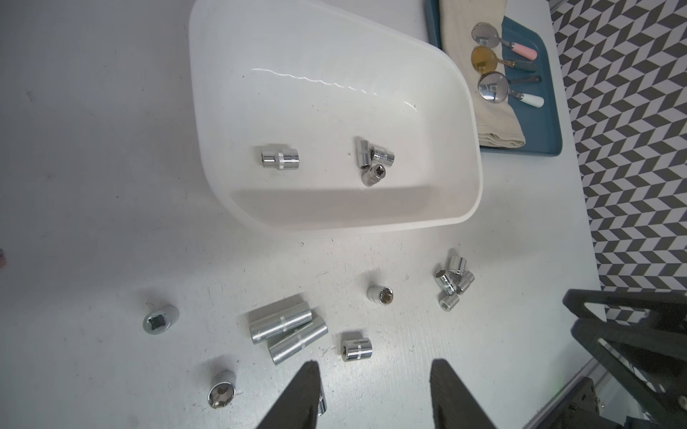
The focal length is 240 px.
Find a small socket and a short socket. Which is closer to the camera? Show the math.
Small socket: at (161, 319), depth ≈ 15.7 cm
Short socket: at (373, 174), depth ≈ 25.3 cm
Depths: 15.7 < 25.3
Closer to the camera: small socket
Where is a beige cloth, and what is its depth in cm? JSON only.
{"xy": [499, 131], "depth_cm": 34.7}
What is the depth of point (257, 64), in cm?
21.6
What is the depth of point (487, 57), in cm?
36.5
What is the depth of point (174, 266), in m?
0.177
